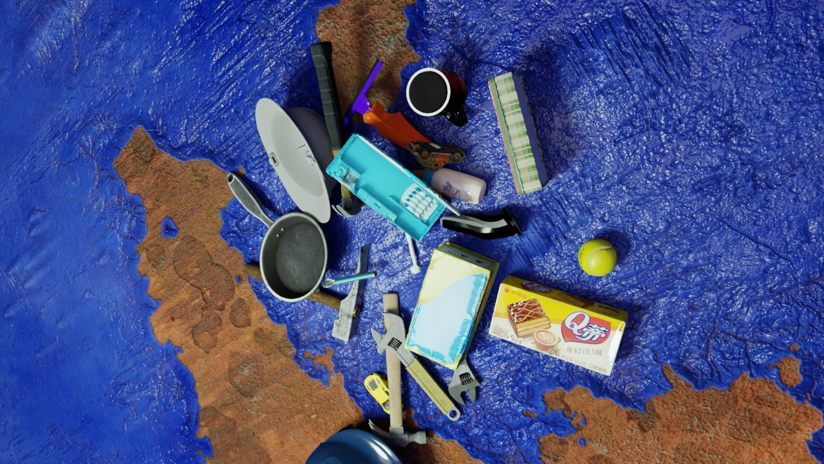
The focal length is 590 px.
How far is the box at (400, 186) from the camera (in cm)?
107.3
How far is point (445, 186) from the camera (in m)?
1.097
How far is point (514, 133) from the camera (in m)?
0.998
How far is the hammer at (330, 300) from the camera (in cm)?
130.3
